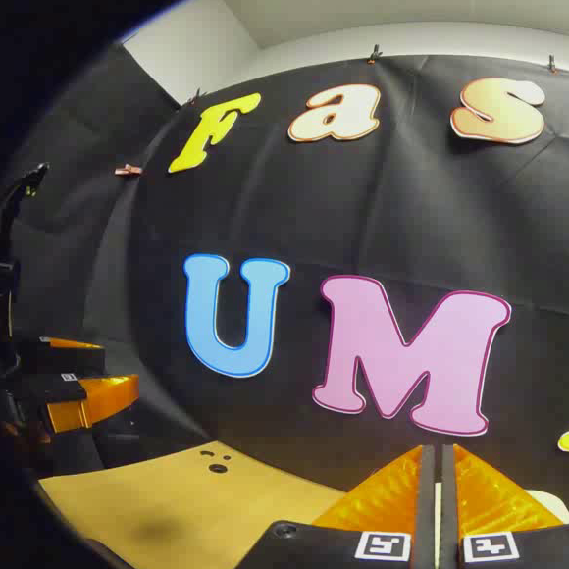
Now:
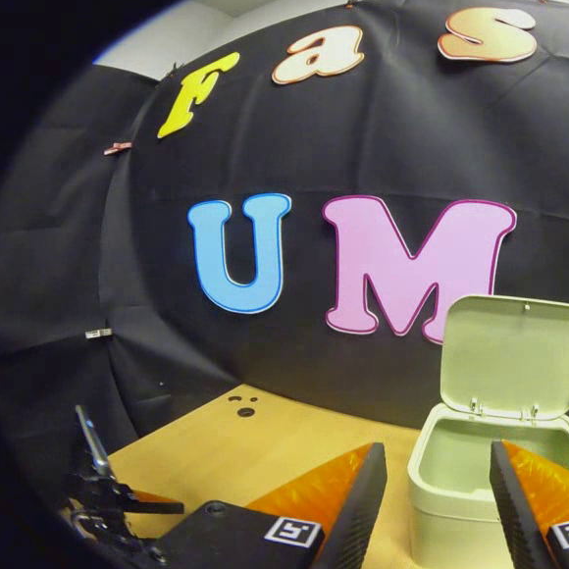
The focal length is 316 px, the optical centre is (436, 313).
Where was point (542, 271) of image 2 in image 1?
[532, 360]
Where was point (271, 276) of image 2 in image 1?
[261, 343]
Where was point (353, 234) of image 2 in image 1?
[349, 316]
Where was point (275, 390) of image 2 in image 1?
[250, 453]
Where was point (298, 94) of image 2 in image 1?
[311, 154]
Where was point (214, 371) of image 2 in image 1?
[189, 424]
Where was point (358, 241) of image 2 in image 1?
[353, 323]
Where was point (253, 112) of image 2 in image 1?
[264, 166]
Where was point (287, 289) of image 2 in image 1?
[276, 360]
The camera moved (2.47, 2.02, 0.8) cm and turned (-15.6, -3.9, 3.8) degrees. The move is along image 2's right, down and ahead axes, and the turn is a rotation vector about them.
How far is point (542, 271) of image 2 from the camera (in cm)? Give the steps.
Same point in image 1: (532, 360)
Lens distortion: too large to triangulate
Depth ≈ 51.0 cm
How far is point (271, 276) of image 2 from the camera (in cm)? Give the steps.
Same point in image 1: (261, 343)
Lens distortion: too large to triangulate
Depth ≈ 58.7 cm
